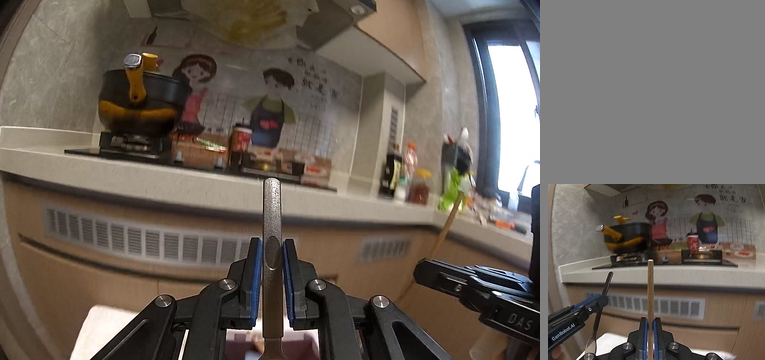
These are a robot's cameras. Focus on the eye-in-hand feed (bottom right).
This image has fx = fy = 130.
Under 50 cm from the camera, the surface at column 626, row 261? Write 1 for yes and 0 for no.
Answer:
0
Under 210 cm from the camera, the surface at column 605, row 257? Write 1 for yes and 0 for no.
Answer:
1
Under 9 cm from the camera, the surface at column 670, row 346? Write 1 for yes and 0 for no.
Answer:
1
